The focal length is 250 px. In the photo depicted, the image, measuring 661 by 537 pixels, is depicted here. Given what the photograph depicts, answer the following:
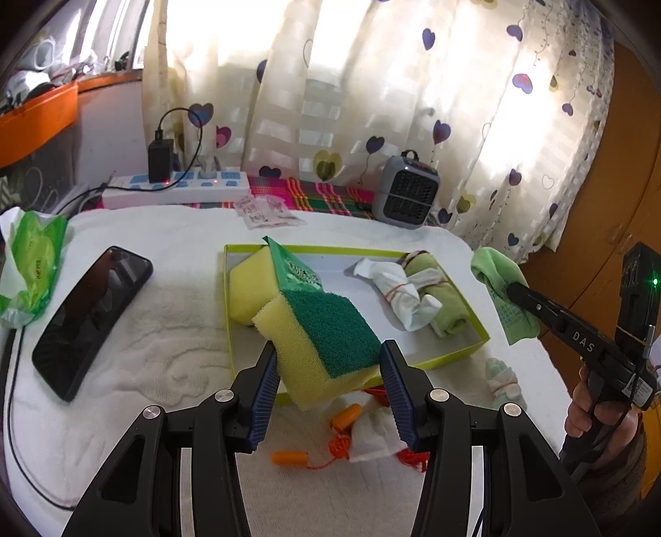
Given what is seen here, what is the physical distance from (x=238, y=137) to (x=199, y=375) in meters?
0.413

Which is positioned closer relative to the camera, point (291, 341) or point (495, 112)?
point (291, 341)

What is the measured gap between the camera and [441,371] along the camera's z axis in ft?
0.803

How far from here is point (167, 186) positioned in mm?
303

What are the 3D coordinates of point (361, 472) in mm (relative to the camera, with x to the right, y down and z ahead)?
(24, 146, 153)

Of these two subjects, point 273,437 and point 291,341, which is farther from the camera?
point 273,437

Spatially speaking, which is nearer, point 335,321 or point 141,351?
point 335,321

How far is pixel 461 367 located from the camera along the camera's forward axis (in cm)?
25.7

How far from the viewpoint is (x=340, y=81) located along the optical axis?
0.371 m

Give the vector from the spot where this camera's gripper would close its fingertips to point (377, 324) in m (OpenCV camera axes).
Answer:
(0.050, 0.011, 0.130)

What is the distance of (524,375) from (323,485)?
1.059ft

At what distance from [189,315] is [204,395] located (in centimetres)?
7.6

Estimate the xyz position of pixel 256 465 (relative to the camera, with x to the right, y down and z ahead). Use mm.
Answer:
(-51, 128, 137)

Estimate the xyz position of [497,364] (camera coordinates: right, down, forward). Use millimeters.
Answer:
(199, 100, 243)

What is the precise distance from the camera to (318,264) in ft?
0.939

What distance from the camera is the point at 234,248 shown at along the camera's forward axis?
0.234m

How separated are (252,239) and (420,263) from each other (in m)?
0.209

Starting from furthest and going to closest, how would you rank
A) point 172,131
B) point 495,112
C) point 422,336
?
point 495,112 → point 172,131 → point 422,336

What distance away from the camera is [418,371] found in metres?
0.089

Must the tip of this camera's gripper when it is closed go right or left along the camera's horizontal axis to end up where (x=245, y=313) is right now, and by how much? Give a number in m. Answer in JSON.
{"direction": "left", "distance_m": 0.065}

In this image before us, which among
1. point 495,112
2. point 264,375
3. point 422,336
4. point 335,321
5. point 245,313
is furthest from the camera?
point 495,112

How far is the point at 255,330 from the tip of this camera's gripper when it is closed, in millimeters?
103

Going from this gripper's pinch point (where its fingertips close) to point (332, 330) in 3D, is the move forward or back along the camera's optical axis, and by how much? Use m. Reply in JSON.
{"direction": "back", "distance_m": 0.019}

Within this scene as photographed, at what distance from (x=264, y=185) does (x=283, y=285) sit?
1.070 ft

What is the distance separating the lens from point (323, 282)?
0.280 m

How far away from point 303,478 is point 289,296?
13.6 cm

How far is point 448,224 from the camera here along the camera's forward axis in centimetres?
69.9
